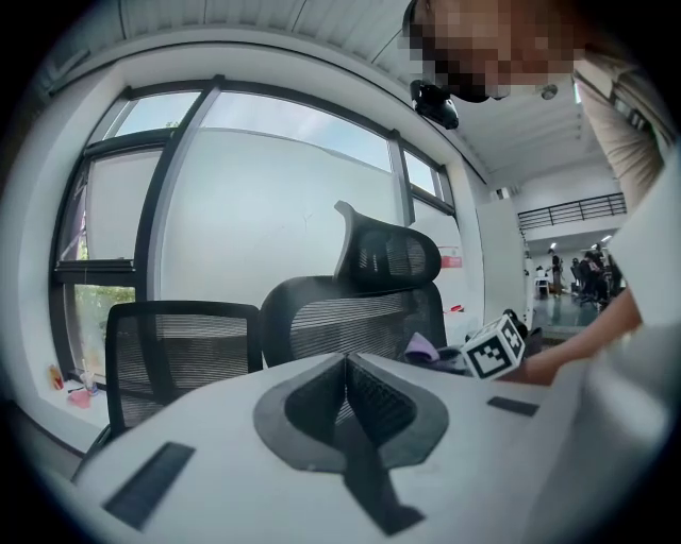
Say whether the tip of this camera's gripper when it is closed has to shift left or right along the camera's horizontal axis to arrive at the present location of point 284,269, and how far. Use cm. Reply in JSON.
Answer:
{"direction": "left", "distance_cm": 33.8}

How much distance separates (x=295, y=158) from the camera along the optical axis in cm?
92.3

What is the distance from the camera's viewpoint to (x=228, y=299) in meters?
0.731

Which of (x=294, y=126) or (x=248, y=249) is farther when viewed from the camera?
(x=294, y=126)

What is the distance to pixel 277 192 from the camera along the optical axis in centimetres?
87.0

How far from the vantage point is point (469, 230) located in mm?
1563

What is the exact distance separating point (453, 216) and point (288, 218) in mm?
1918

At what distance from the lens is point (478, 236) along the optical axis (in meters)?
1.473

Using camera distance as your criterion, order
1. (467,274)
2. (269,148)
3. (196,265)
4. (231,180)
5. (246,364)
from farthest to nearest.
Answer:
(467,274), (269,148), (231,180), (196,265), (246,364)

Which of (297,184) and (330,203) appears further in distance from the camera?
(330,203)

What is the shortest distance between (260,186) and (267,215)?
191 mm

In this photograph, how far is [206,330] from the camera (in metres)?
0.357

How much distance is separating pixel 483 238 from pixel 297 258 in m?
1.939

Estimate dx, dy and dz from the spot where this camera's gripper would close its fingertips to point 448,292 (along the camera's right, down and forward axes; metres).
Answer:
(0.482, 0.042, 0.553)

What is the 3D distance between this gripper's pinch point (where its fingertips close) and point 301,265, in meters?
0.857

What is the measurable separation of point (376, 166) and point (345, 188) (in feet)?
1.541

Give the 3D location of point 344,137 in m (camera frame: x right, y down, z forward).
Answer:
(0.012, -1.166, 1.141)

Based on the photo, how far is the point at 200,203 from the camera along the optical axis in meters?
0.665

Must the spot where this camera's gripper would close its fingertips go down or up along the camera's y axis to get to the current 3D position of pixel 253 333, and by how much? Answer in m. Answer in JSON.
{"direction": "down", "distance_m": 0.121}

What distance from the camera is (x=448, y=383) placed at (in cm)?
6.5

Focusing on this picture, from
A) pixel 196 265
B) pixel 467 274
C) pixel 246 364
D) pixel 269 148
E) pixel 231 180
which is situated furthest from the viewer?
pixel 467 274

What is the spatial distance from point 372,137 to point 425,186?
838 mm

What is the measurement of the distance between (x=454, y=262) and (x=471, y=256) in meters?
1.329

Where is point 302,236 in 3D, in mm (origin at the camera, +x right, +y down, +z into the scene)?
(-241, -217, 934)

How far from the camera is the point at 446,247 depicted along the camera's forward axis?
2.161 ft

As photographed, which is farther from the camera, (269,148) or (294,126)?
(294,126)

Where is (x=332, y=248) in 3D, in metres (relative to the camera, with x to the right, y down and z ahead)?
(-0.066, -0.156, 1.020)
